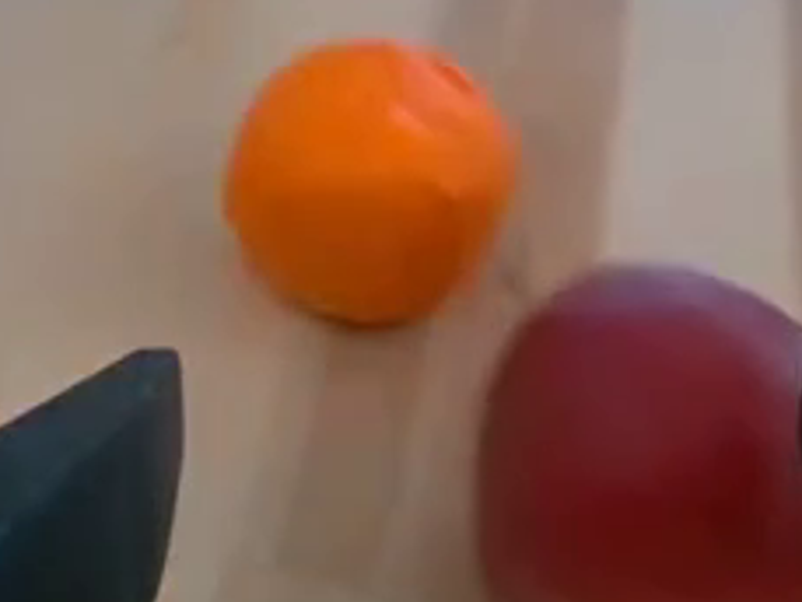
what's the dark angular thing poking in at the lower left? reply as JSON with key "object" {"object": "gripper finger"}
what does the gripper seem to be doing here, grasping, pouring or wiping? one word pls Grasping
Is the breadth of the orange at x=372, y=183 smaller than 60 mm? True or false? True.
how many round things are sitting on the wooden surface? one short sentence There are two round things on the surface.
The orange at x=372, y=183 or the thing at x=660, y=463, which one's closer? thing at x=660, y=463
